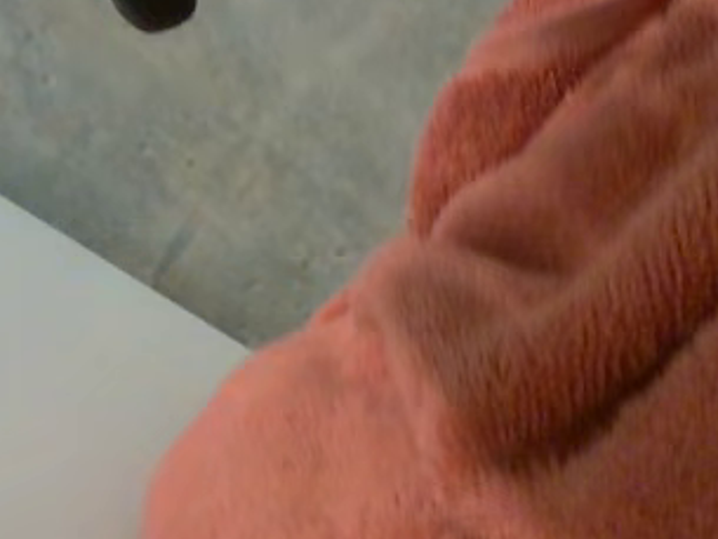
Operator: Is point (203,38) nearer than 0.3 m to the camera or not?
A: Yes
B: No
Robot: B
Operator: Which one is closer up, point (587,528) or point (314,90)?
A: point (314,90)
B: point (587,528)
Robot: B
Operator: Depth check: which is nearer the camera, point (502,104) or the orange towel @ (700,476)?
A: point (502,104)
B: the orange towel @ (700,476)
Robot: B
Operator: distance camera point (198,180)
A: 0.674 m
B: 0.480 m
Robot: B
Operator: Is point (561,104) located more distant from the camera compared to point (328,255)?
A: No
B: Yes
Robot: A
